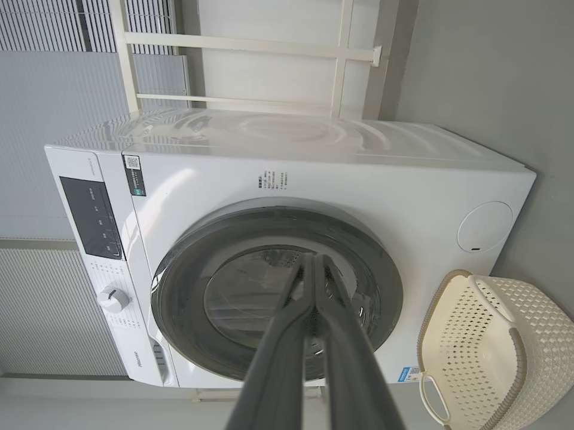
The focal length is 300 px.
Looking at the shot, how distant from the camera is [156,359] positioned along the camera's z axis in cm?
66.3

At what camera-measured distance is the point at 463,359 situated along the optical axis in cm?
58.0

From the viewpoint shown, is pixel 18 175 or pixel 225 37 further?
pixel 18 175

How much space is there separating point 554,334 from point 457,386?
257 mm

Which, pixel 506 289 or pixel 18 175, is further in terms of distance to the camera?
pixel 18 175

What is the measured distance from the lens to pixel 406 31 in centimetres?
93.3

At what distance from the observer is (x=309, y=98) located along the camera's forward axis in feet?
3.752

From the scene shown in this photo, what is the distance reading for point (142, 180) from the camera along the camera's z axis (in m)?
0.453

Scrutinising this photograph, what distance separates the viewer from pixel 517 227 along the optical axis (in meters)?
0.503

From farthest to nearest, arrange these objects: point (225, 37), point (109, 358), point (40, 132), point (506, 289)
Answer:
1. point (109, 358)
2. point (40, 132)
3. point (225, 37)
4. point (506, 289)

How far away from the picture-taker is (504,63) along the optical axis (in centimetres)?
54.1

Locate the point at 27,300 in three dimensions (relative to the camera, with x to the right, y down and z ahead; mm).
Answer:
(-1327, 440, 1540)

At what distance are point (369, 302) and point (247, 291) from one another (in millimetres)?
229

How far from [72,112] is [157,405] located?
1617mm

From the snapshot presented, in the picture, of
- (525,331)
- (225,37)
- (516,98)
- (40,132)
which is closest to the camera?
(525,331)

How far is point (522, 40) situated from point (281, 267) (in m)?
0.607

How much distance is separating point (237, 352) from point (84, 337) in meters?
1.499

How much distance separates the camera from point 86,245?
523 mm

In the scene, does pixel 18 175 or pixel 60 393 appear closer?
pixel 18 175

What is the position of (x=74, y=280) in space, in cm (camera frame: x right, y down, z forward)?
(-104.0, 32.5, 148.4)

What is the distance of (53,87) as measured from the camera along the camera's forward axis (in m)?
1.106

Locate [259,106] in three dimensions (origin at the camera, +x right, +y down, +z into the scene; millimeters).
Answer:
(-106, -425, 1153)

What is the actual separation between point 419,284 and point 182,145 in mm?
488
